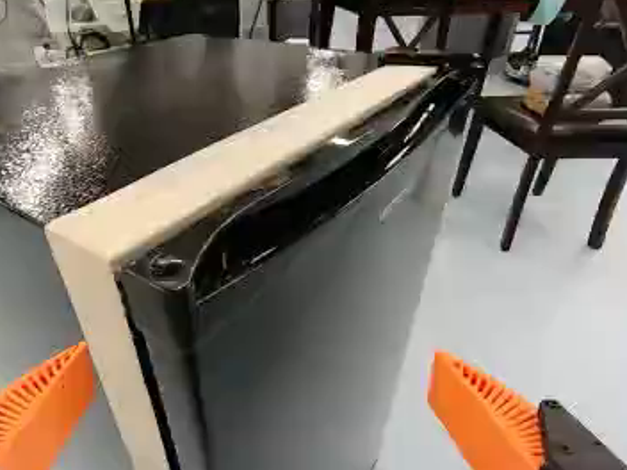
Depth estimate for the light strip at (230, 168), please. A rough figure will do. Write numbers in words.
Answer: ten inches
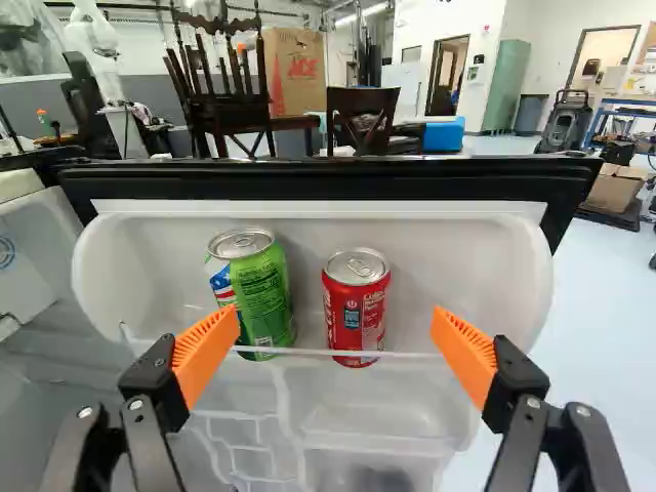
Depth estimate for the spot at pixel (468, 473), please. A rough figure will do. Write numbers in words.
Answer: twenty-five inches
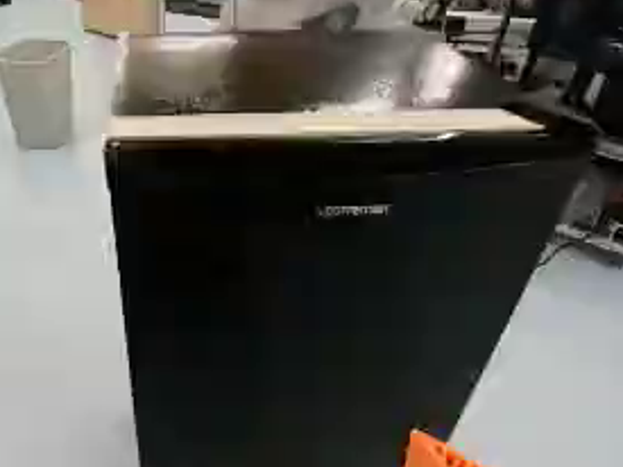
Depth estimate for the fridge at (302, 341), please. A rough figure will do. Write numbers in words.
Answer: twenty-five inches
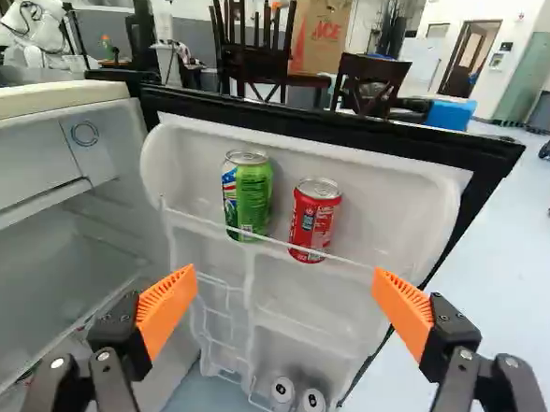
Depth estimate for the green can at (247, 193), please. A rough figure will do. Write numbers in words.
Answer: eleven inches
